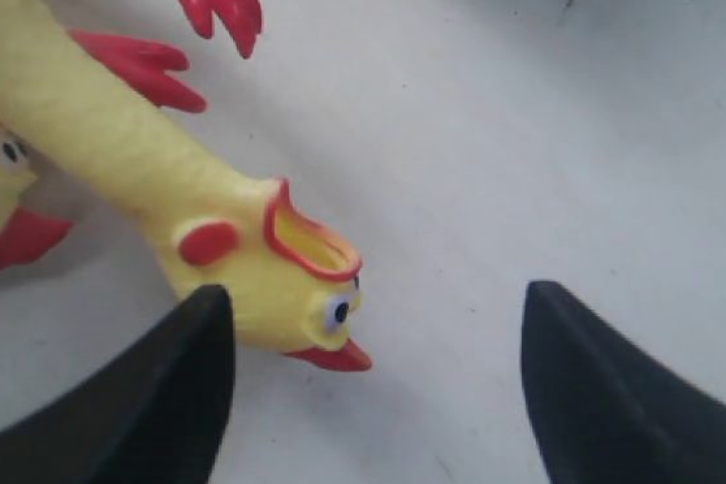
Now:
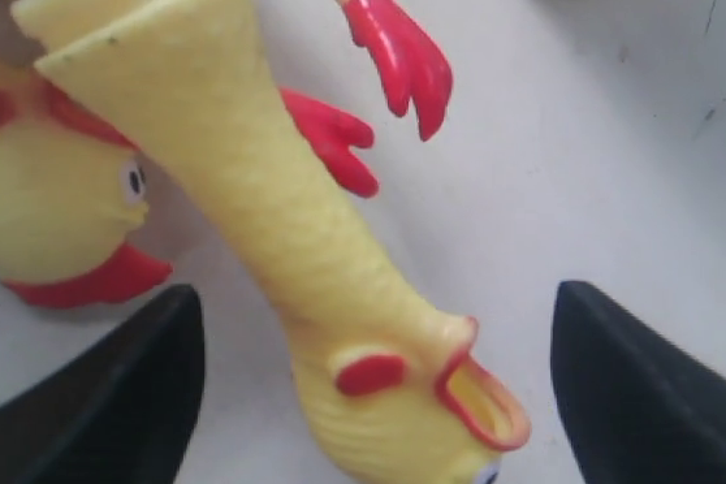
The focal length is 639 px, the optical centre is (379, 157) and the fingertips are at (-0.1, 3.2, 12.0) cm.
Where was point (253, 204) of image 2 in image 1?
[51, 116]
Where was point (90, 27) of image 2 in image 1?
out of view
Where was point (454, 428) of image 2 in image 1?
[297, 273]
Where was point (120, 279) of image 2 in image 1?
[24, 240]
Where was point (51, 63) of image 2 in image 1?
out of view
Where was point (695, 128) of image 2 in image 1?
[556, 18]
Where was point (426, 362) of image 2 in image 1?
[251, 222]
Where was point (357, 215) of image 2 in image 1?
[164, 118]
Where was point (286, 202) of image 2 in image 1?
[84, 111]
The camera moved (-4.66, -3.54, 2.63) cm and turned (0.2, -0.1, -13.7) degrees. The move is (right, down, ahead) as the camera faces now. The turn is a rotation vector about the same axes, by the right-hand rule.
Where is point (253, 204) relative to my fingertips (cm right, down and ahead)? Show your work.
In image 1: (51, 116)
Lens distortion: small
With the camera's turn undone = (51, 116) rotated by (-0.2, 0.1, 13.7) degrees = (71, 42)
Parallax in x = 71 - 253 = -182 px
Pixels from centre = 71 - 379 = -308 px
Depth = (focal length * move right - pixels from centre * move ahead) / parallax = (639 * (-4.66) - (-308) * 2.63) / (-182) = (-2977.74 - (-810.04)) / (-182) = -2167.7 / (-182) = 11.9 cm
Right of the camera = (x - centre x) * depth / focal length = (253 - 379) * 11.9 / 639 = -2.3 cm
Down from the camera = (y - centre y) * depth / focal length = (204 - 157) * 11.9 / 639 = 0.9 cm
From the fingertips = (right, down, depth) - fingertips = (-2.3, 0.9, 11.9) - (-0.1, 3.2, 12.0) = (-2.2, -2.3, -0.1) cm
Would closing now pinch that exact spot? no
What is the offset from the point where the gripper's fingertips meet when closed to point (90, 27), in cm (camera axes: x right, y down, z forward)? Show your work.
In image 1: out of view, so can't triangulate
Depth by eye ≈ 10.1 cm
Right of the camera = (x - centre x) * depth / focal length = (90 - 379) * 10.1 / 639 = -4.6 cm
Down from the camera = (y - centre y) * depth / focal length = (27 - 157) * 10.1 / 639 = -2.1 cm
From the fingertips = (right, down, depth) - fingertips = (-4.6, -2.1, 10.1) - (-0.1, 3.2, 12.0) = (-4.5, -5.3, -1.9) cm
Would closing now pinch that exact spot? no
